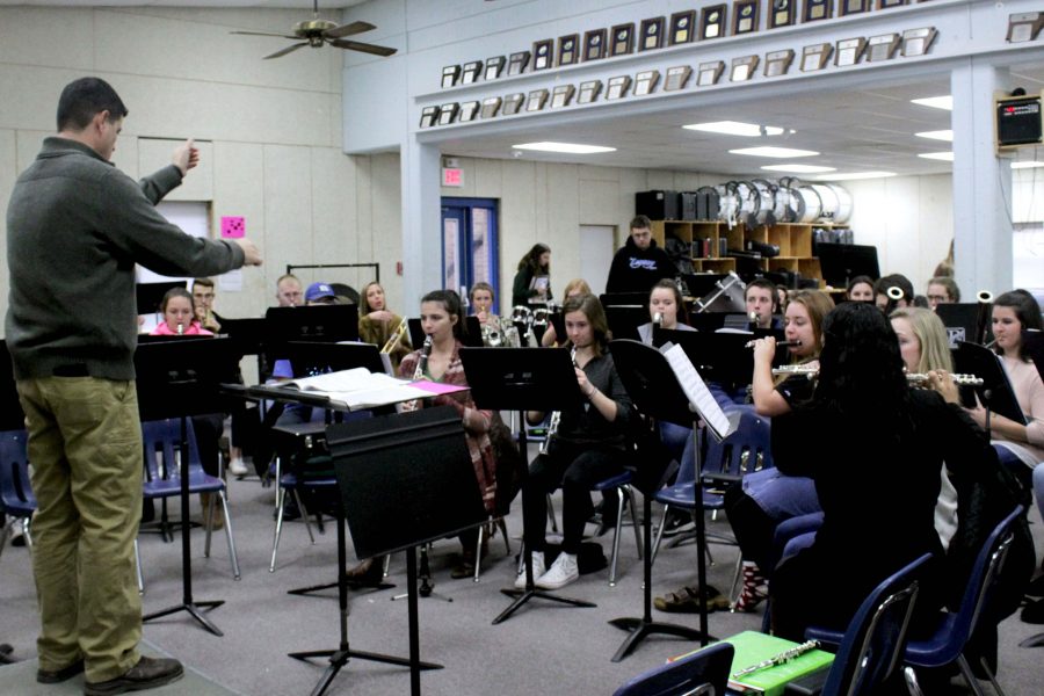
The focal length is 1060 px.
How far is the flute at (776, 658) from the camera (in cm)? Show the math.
Edge pixels: (735, 678), (818, 642)
Physical size ≈ 21.1 cm
Size in pixels = √((818 - 735)² + (678 - 642)²) = 90 px
Depth = focal length · physical size / size in pixels = 1060 · 21.1 / 90 = 248.5 cm
